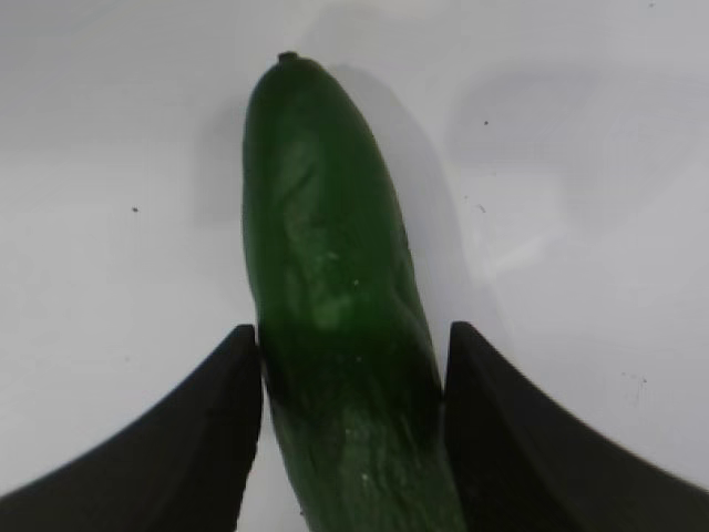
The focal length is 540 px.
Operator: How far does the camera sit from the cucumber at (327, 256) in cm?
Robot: 10.7
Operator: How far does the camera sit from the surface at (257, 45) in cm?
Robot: 14.9
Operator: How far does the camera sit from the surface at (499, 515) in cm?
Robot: 8.4
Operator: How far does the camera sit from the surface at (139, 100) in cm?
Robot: 14.3
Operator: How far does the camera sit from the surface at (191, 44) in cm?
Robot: 14.5
